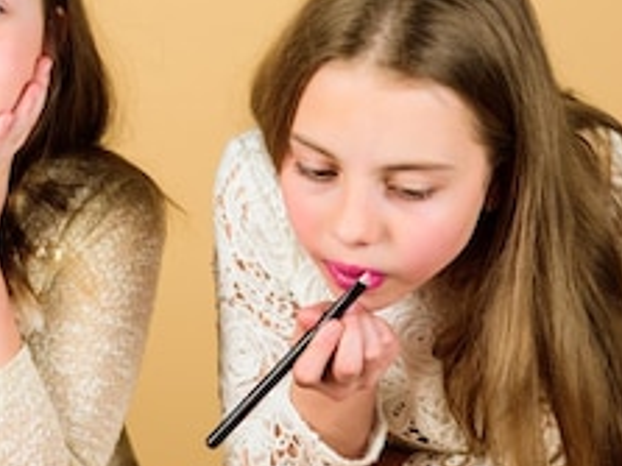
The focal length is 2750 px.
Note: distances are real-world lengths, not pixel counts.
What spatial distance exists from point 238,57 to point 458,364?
4.82 feet

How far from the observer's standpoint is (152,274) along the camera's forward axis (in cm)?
247

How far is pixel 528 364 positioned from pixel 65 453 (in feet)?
1.30

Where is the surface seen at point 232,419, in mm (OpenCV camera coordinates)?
(-61, 146, 2154)

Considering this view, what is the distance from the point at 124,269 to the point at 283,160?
226 mm

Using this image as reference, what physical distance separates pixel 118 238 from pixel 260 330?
16cm

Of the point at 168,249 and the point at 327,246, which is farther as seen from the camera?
the point at 168,249

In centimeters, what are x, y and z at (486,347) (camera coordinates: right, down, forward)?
(15, 10, 231)

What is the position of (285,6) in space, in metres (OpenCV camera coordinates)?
(-0.03, -0.31, 3.74)

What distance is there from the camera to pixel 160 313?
391cm

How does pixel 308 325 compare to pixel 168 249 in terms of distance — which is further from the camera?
pixel 168 249

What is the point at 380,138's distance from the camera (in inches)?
85.6

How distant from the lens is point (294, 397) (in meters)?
2.30

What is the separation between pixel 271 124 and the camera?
231 cm

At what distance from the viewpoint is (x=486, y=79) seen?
223cm

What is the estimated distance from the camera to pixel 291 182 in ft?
7.28

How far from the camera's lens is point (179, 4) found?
3740 mm

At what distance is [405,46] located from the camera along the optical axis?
87.3 inches

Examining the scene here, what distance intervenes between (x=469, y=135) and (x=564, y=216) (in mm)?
125

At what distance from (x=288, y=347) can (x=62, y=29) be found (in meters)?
0.35
